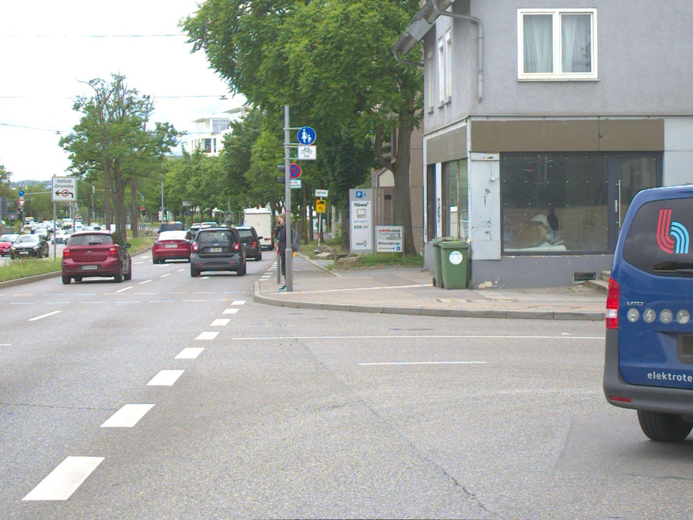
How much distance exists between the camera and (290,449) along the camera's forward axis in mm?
10271

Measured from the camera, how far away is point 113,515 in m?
7.87

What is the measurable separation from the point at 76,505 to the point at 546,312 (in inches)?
657

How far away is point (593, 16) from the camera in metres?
31.2

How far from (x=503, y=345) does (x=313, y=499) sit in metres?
11.5

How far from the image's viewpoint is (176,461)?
971 cm

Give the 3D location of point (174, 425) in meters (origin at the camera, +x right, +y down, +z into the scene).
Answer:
(-1.32, 1.26, 11.41)

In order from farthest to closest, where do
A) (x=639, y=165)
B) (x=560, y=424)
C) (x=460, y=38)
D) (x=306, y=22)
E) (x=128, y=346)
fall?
(x=306, y=22), (x=460, y=38), (x=639, y=165), (x=128, y=346), (x=560, y=424)

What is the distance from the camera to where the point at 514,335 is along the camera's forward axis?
21.1 metres

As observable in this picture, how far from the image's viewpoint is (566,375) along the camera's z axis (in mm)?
16243

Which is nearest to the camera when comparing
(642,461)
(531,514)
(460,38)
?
(531,514)

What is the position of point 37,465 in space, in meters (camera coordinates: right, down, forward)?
(-1.98, 1.31, 9.52)

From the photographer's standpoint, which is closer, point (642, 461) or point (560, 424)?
point (642, 461)

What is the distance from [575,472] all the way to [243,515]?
2529mm

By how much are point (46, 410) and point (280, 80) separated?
36100mm

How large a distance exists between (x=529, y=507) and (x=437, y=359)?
30.2 feet

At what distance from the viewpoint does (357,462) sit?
9718 millimetres

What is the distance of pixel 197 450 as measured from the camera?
10.1 meters

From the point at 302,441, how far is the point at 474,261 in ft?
68.1

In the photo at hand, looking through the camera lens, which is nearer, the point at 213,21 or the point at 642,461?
the point at 642,461

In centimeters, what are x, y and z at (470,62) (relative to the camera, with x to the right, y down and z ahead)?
(283, -449, 3390)

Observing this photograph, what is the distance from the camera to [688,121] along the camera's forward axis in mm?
31151

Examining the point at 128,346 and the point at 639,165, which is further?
the point at 639,165
